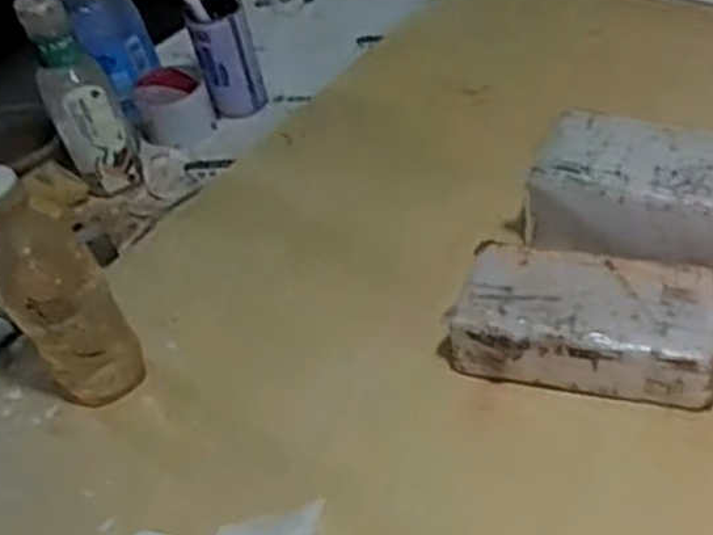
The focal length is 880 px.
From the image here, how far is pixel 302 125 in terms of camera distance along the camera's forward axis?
100.0 centimetres

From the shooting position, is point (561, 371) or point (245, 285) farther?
point (245, 285)

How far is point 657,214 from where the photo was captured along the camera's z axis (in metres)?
0.692

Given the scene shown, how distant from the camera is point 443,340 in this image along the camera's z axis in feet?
2.361

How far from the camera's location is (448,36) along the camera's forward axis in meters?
1.116

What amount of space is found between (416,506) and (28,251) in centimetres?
31.5

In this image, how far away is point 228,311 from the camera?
0.778m

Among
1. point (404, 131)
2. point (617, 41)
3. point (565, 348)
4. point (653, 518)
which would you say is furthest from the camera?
point (617, 41)

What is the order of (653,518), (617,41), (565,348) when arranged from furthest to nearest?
(617,41)
(565,348)
(653,518)

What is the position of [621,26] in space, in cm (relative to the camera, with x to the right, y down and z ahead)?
(32.9, -29.6, 110.2)

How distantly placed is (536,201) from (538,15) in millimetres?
477

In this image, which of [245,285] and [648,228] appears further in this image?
[245,285]

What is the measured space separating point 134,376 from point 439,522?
0.295m

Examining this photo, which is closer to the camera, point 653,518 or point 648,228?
point 653,518

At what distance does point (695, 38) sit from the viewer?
1058mm

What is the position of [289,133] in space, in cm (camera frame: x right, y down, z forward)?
(-6.9, -14.2, 99.1)

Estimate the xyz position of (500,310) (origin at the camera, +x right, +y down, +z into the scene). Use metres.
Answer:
(0.110, 0.032, 0.667)

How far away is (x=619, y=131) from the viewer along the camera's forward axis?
744 mm

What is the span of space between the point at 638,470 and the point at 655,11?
0.702m

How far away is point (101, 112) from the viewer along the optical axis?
90.4 centimetres

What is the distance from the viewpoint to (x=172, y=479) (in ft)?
2.209

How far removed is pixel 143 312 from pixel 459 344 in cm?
27.3

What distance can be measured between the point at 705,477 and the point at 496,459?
0.500 feet
